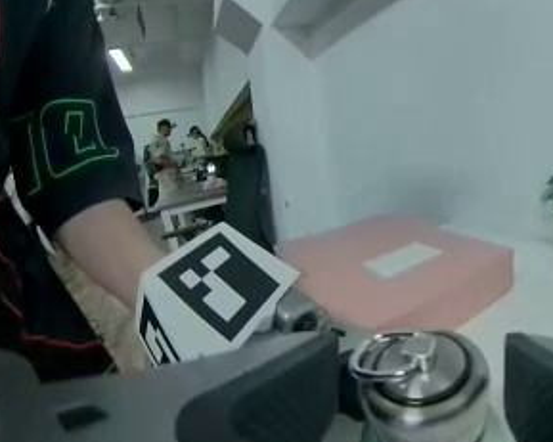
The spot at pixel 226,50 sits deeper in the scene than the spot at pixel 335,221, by 1.128 meters.
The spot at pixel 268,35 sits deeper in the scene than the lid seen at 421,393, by 0.996 meters.
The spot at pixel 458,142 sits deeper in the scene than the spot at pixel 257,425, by 0.436 meters.
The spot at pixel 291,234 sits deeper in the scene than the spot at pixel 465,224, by 0.795 meters.
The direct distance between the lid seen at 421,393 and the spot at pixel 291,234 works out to 1.261 meters.
